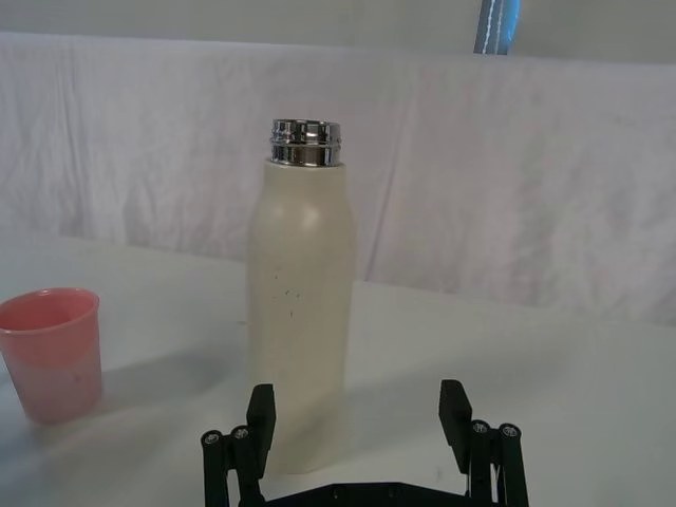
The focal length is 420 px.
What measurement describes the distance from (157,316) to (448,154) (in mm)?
422

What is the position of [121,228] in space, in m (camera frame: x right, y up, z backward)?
(-0.387, 0.055, -0.729)

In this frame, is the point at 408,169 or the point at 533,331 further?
the point at 408,169

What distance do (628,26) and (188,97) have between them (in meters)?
0.712

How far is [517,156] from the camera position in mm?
552

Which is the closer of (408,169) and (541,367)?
(541,367)

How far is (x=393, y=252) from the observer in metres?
0.629

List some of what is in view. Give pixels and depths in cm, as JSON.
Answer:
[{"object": "small pink cup lid", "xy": [52, 352], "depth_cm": 28.4}, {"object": "cream-white thermos", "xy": [301, 306], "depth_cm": 23.4}]

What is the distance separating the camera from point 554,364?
0.420 meters

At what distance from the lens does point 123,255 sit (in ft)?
2.057

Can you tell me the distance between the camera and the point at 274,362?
0.246 m

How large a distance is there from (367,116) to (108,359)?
0.429 metres

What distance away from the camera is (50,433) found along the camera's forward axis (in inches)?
11.70

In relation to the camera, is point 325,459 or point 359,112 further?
point 359,112

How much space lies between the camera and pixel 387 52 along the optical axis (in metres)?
0.553

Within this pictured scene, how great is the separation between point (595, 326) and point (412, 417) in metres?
0.305

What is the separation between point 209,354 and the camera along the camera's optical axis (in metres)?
0.403

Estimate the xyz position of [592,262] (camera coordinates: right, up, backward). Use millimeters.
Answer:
(352, -3, -580)
